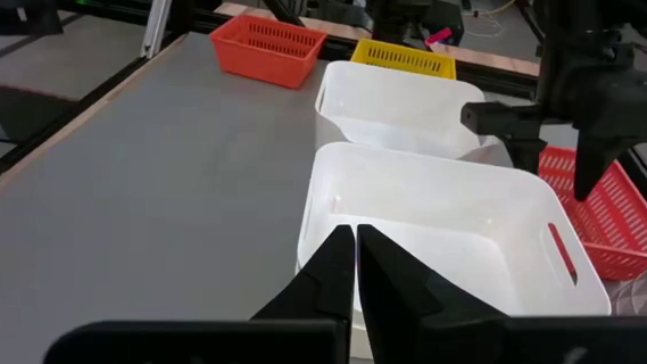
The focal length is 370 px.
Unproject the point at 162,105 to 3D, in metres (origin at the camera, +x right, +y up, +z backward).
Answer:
(-0.215, 0.102, -0.497)

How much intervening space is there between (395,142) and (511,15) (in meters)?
3.634

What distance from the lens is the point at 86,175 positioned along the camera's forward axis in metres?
0.390

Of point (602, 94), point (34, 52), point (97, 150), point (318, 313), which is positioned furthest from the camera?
point (34, 52)

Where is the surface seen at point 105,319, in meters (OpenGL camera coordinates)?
(-0.166, -0.104, -0.282)

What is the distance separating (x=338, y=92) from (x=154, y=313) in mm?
332

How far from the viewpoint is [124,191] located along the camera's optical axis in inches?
14.92

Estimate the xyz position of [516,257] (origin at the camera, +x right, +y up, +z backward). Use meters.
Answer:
(0.173, -0.068, -0.329)

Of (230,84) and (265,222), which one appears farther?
(230,84)

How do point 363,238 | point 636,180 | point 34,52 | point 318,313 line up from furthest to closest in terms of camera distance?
point 34,52, point 636,180, point 363,238, point 318,313

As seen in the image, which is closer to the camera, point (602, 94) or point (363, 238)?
point (363, 238)

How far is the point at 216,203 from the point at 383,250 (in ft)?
1.047

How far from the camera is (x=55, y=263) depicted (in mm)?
313

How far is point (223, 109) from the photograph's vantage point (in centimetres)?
50.5

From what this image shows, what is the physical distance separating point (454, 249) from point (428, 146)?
0.564ft

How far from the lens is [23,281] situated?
0.298 m

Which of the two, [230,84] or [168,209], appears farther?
[230,84]

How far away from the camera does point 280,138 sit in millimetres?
471

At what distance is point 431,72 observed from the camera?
584 millimetres

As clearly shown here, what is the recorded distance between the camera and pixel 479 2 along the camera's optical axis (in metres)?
3.353

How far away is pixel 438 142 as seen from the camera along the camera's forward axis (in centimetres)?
49.1

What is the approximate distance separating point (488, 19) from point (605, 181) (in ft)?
10.900

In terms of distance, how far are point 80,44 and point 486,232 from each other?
282.6 centimetres
